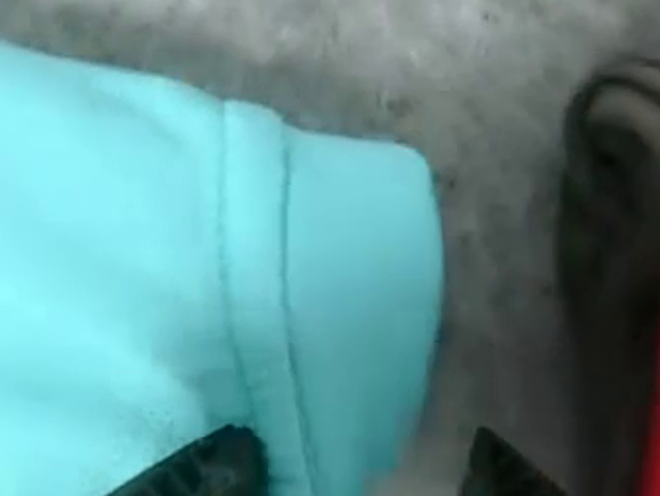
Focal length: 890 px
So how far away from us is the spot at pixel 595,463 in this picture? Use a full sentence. From the viewpoint of this photo, the spot at pixel 595,463 is 14 cm away.
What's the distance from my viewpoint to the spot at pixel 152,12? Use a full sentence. From where the picture was taken, the spot at pixel 152,12 is about 13 cm away.
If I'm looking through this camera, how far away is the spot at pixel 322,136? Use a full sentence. Along the camera's viewing axis, the spot at pixel 322,136 is 13 cm out.
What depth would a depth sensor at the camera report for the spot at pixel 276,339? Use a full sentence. The depth of the spot at pixel 276,339 is 12 cm.
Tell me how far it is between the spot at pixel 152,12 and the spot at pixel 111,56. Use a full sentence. The straight-line distance between the spot at pixel 152,12 and the spot at pixel 111,56 is 1 cm.
